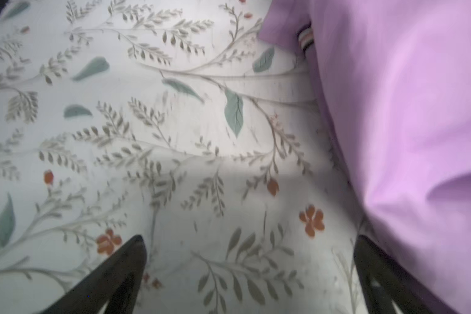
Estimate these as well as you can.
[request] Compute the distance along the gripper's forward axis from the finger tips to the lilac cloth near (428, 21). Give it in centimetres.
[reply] 1.5 centimetres
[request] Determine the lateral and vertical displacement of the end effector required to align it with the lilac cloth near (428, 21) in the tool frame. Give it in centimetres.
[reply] 6.0 centimetres to the right and 8.7 centimetres up
